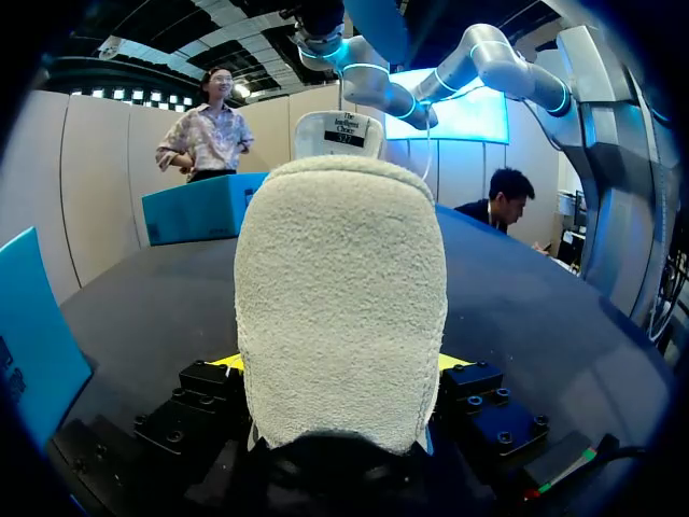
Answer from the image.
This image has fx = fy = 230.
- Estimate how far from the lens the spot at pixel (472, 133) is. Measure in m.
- Approximately 1.266 metres
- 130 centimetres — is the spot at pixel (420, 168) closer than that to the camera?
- No
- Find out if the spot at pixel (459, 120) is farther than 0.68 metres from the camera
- Yes
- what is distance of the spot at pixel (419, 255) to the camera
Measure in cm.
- Approximately 5.2 centimetres
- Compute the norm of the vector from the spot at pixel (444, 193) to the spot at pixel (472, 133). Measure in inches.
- Approximately 32.3 inches
